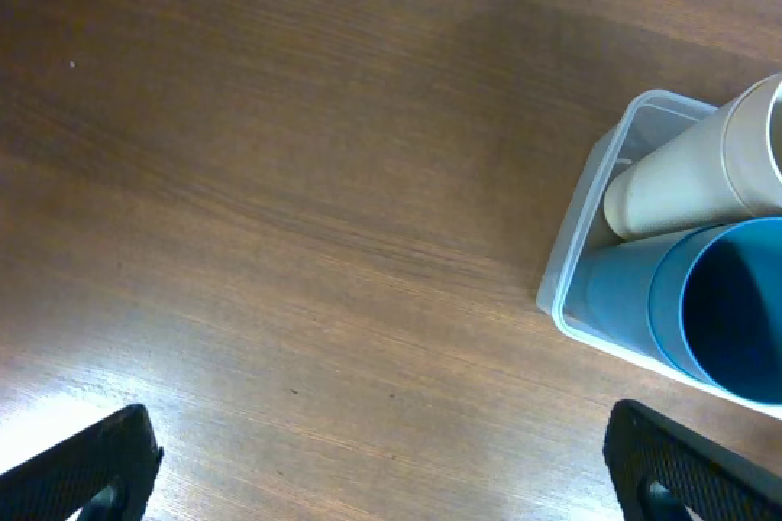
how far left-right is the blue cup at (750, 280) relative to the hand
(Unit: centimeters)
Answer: right: 22.0
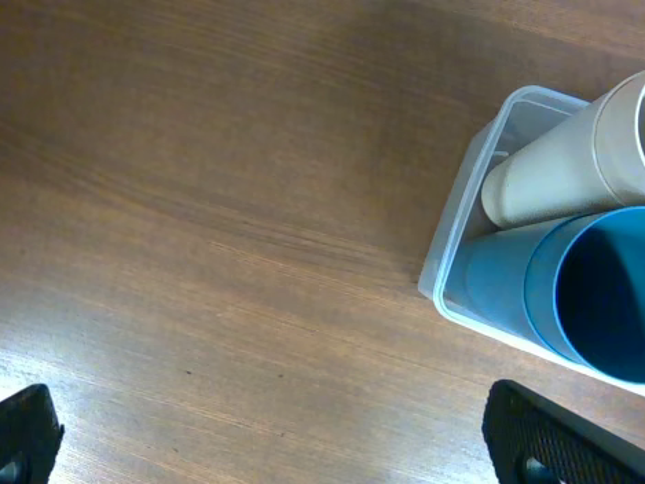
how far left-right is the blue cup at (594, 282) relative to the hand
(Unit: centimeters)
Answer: right: 22.5
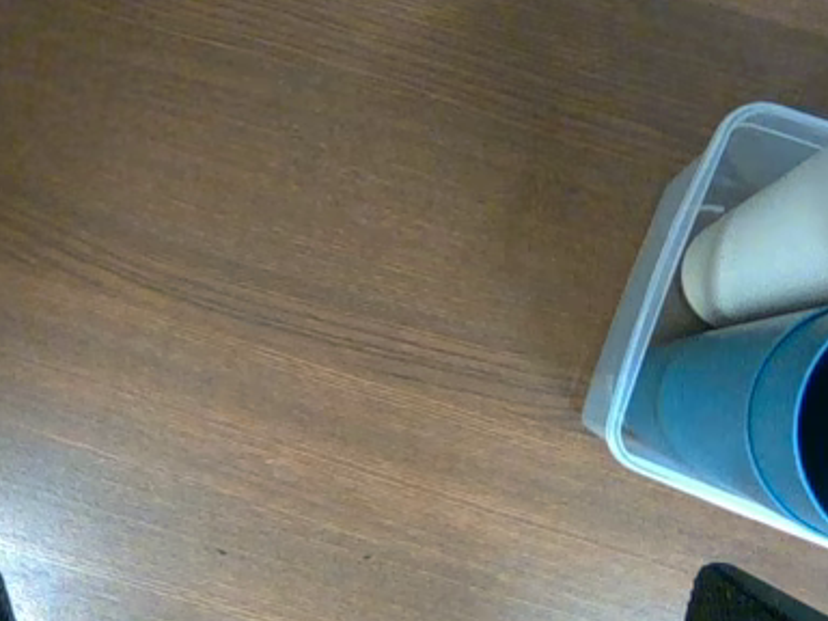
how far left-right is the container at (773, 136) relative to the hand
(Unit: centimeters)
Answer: right: 19.6
